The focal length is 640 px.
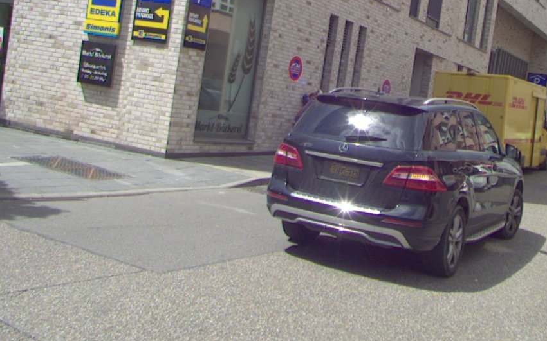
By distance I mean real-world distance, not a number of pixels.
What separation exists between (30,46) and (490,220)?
10.0m

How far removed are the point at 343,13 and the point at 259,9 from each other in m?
3.18

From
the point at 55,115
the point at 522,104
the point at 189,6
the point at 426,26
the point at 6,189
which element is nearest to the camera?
the point at 6,189

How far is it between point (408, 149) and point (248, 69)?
27.6 feet

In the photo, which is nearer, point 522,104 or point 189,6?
point 189,6

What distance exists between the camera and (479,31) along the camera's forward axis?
2484cm

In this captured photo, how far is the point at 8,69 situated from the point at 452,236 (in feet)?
35.2

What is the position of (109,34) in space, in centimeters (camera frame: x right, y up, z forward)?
(-313, 253, 1238)

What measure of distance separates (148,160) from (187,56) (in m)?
1.98

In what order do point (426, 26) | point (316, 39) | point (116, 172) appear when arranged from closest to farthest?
point (116, 172) → point (316, 39) → point (426, 26)

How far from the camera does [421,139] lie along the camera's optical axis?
5.77m

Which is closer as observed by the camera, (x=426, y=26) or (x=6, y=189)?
(x=6, y=189)

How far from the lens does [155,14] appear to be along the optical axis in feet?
39.1

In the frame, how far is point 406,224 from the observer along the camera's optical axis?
18.3ft

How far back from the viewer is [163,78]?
1190cm

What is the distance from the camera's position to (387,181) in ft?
18.8

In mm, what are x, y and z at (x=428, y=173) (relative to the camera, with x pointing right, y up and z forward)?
(1415, -21, 5685)

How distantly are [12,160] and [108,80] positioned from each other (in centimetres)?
318

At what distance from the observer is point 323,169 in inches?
240

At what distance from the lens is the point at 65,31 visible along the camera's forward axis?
13.0 metres

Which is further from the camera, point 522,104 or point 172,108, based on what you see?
point 522,104

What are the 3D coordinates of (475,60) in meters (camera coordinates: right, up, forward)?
(8.21, 4.30, 24.86)

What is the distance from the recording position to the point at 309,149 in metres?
6.12
